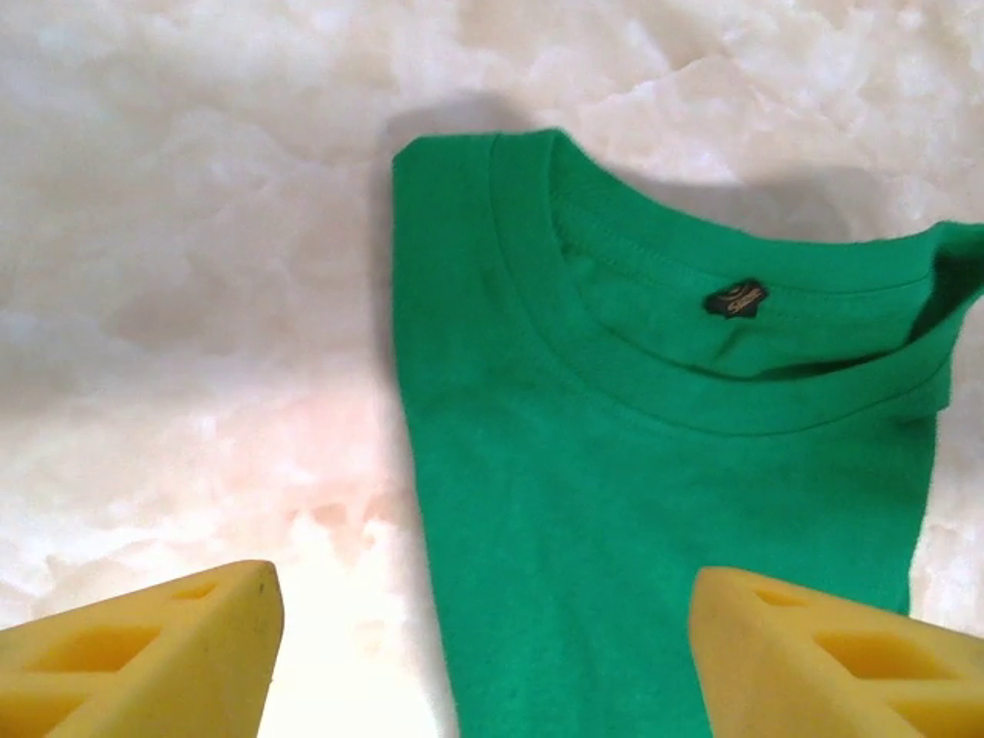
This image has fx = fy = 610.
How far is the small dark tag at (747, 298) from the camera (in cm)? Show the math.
Physical size: about 1.9 cm
Edges: (714, 313), (766, 291)
Size in pixels = sqrt((766 - 714)^2 + (313 - 291)^2) = 56 px
Distance from the camera = focal length * physical size / size in pixels = 610 * 1.9 / 56 = 20.7 cm
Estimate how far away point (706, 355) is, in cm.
20.5
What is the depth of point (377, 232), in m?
0.197
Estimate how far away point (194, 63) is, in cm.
18.3
